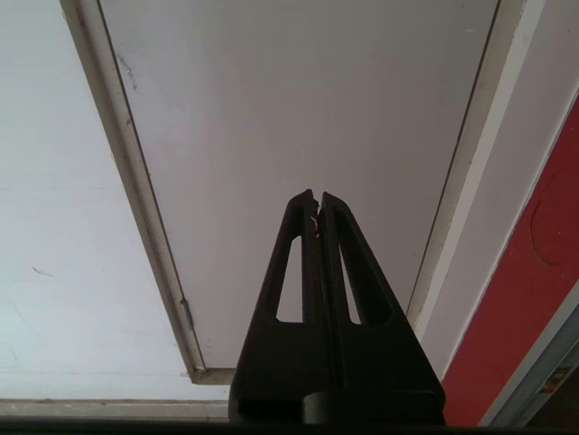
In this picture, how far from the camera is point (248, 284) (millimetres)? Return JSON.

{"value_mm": 830}

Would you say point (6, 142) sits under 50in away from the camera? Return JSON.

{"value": true}

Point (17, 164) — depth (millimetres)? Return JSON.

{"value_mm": 607}

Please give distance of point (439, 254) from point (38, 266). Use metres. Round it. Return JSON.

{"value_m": 0.78}

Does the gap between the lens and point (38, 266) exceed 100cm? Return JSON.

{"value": false}

